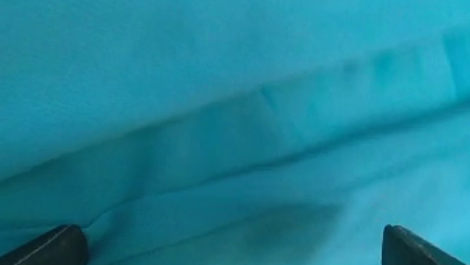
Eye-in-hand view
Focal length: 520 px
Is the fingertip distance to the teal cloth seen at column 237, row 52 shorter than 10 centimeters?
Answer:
yes
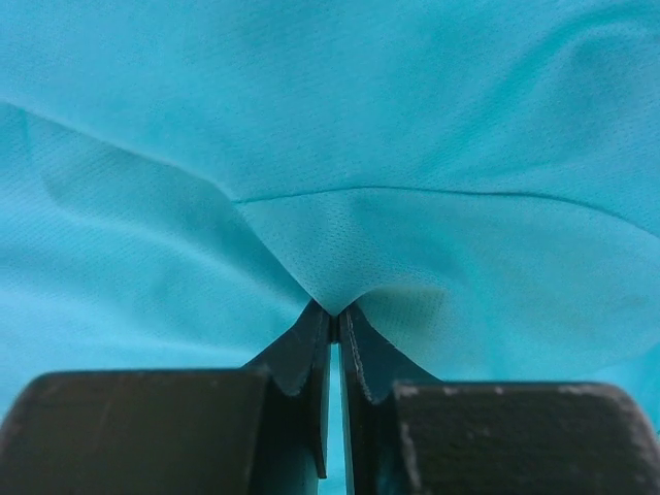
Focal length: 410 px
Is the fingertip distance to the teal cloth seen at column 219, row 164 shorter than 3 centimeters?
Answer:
no
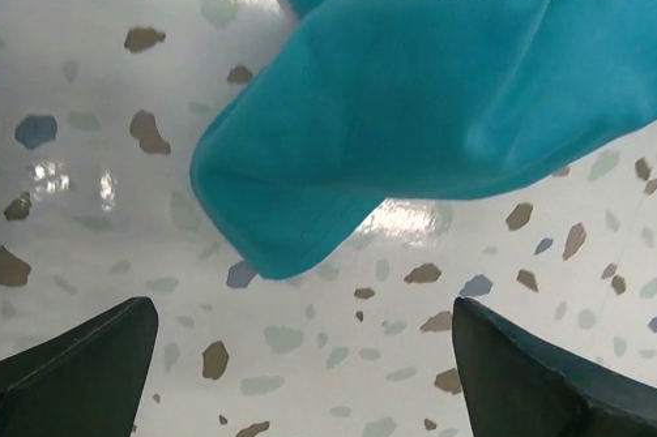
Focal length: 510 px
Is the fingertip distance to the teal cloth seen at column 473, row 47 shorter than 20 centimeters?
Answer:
yes
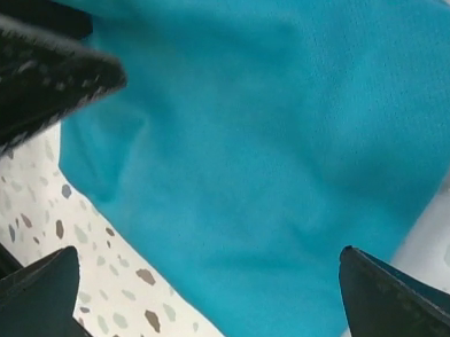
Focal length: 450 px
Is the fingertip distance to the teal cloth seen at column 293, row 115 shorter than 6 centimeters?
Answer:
no
